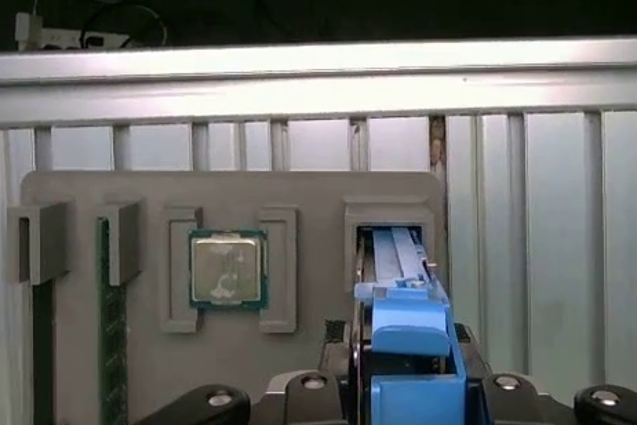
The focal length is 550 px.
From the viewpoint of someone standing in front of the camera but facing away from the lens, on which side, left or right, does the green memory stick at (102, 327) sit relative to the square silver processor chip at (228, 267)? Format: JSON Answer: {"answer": "left"}
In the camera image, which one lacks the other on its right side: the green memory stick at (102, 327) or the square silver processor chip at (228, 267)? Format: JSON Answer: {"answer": "the square silver processor chip"}
